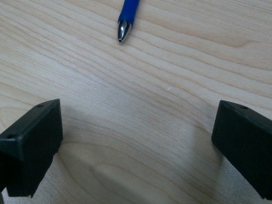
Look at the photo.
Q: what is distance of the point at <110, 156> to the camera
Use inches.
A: 4.0 inches.
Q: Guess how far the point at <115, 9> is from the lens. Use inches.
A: Around 5.9 inches.
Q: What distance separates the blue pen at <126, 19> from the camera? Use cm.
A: That's 13.0 centimeters.
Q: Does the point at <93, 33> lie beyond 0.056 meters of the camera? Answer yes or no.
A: yes
